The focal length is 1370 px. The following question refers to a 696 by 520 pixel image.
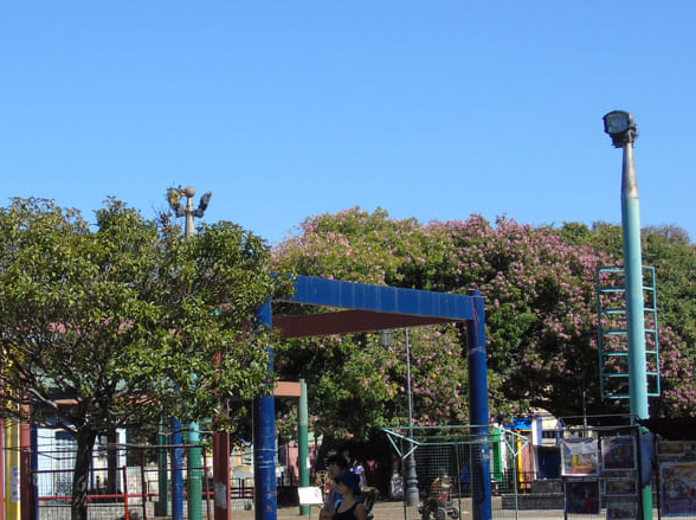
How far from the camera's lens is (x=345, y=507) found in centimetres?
1322

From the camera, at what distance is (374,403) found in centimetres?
4486

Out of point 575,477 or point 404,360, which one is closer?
point 575,477

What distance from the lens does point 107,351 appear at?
15321 mm

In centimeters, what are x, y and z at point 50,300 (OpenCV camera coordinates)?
(-325, 44, 1482)

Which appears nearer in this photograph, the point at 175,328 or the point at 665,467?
the point at 175,328

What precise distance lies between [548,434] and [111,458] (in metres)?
39.6

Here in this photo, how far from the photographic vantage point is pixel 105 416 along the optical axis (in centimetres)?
1568

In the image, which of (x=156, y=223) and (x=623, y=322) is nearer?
(x=156, y=223)

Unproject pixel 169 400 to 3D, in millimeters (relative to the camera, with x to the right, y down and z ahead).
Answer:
(-2018, 1597, 15431)

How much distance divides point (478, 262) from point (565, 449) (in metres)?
28.9

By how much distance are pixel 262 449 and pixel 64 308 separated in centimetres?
433

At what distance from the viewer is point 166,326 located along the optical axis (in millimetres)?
15591

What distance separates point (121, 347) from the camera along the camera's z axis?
15240 millimetres

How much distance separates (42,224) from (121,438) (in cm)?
1685

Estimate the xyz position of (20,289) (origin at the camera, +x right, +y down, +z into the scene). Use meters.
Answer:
(-3.54, 0.32, 14.67)

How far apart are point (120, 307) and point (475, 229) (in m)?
35.5

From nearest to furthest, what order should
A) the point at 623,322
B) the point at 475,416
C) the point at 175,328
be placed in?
the point at 175,328 < the point at 475,416 < the point at 623,322

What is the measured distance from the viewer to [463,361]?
48.7 meters

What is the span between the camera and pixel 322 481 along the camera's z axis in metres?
41.1

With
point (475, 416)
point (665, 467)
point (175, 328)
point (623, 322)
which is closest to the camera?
point (175, 328)

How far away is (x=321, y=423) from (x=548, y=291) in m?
9.36

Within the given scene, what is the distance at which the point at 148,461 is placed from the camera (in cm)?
2365
